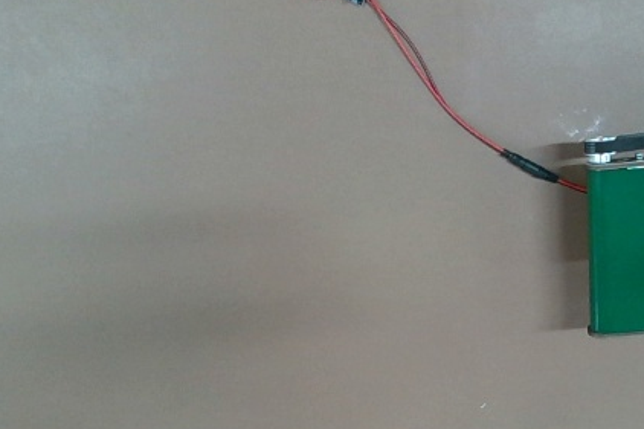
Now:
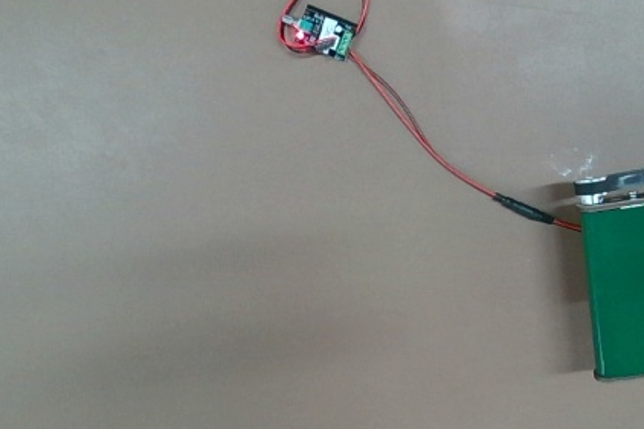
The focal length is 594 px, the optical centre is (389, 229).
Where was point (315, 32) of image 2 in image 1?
out of view
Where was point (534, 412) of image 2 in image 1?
[526, 366]
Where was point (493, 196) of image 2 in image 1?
[501, 151]
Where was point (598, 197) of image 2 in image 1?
[607, 156]
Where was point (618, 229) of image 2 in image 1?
[623, 190]
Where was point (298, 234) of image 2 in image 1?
[303, 178]
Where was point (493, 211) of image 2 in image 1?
[500, 167]
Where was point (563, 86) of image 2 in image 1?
[578, 46]
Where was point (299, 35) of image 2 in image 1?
out of view
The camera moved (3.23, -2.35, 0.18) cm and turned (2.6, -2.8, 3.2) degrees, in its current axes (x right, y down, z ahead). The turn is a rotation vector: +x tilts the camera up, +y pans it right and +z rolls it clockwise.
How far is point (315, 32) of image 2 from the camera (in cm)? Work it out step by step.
In image 1: out of view, so can't triangulate
Depth ≈ 53.0 cm
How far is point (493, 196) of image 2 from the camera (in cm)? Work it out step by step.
In image 1: (501, 151)
Lens distortion: small
Without the rotation = (501, 151) rotated by (-2.6, 2.8, -3.2) degrees = (527, 171)
Disparity in x = 527 − 493 = 34 px
Pixels from centre = 527 − 389 = 138 px
Depth = (focal length × move right − pixels from centre × move ahead) / disparity = (594 × 3.23 − 138 × 0.18) / 34 = (1918.62 − 24.84) / 34 = 1893.78 / 34 = 55.7 cm
